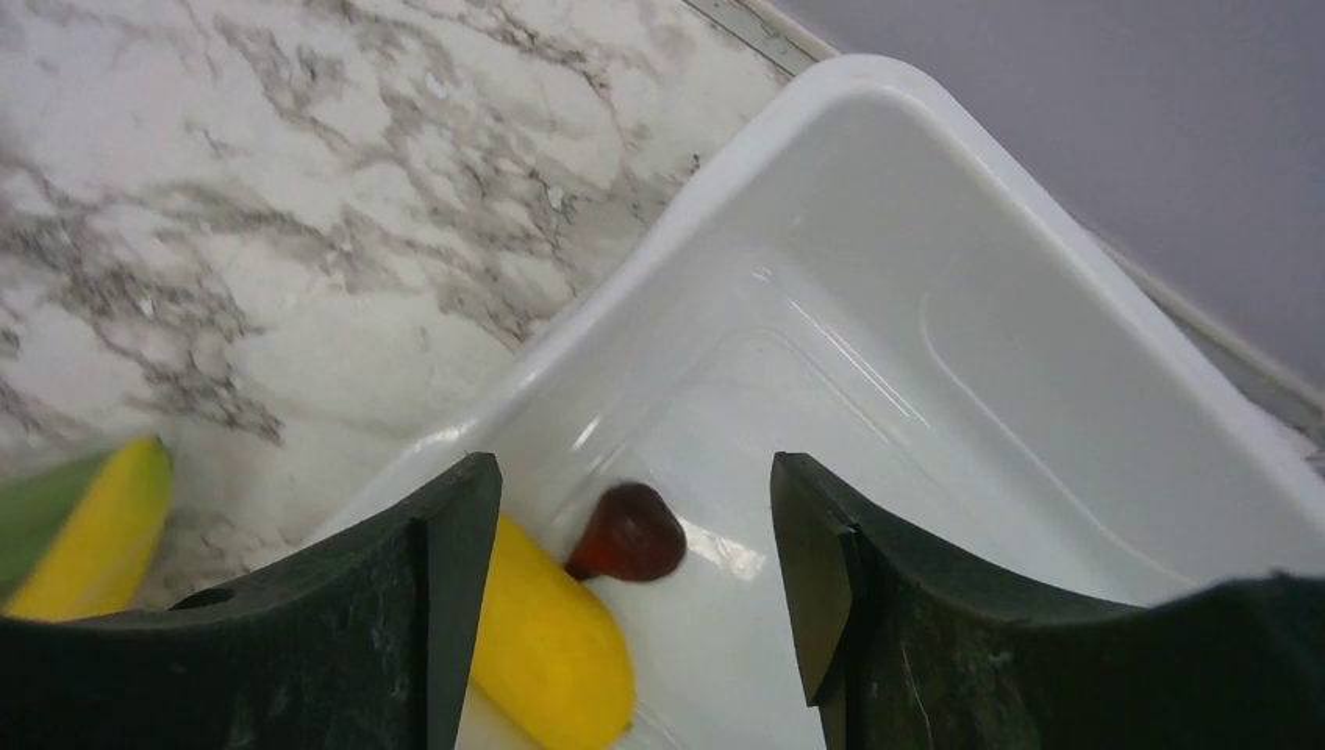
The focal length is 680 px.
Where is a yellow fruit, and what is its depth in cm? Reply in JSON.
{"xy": [549, 671], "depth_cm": 28.1}
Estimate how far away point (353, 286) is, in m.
0.341
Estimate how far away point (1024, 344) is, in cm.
29.9
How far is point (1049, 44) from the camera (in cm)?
34.7
